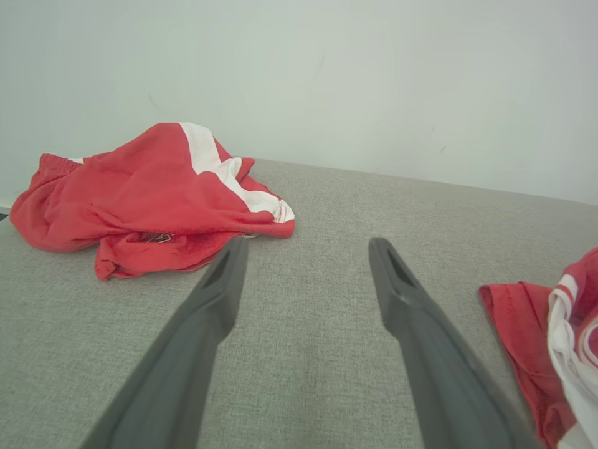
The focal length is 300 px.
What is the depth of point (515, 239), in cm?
31.2
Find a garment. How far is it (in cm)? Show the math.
Location: (156, 198)
Edges: (24, 237), (250, 176)
Span in the image = sqrt((250 - 24)^2 + (237 - 176)^2) = 234 px
True span: about 21.2 cm
Distance = focal length * true span / span in the image = 300 * 21.2 / 234 = 27.2 cm
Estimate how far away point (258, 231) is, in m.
0.260
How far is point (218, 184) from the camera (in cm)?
28.8
